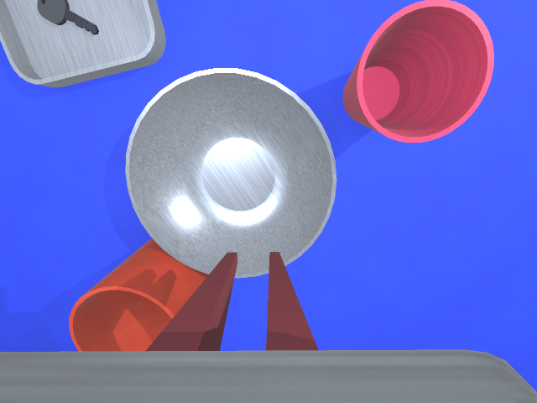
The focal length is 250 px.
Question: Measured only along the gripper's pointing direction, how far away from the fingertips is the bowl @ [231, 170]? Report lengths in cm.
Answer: Looks like 12.8 centimetres.

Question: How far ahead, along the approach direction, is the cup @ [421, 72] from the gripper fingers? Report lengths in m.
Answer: I'd say 0.090 metres.

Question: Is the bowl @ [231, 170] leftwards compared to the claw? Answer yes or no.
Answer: yes

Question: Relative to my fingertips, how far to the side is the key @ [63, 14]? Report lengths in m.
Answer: It comes to 0.164 metres to the left.

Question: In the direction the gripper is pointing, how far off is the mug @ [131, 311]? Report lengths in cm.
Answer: 10.3 centimetres.

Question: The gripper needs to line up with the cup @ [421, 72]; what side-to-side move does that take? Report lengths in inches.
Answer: Something like 4.5 inches to the right.

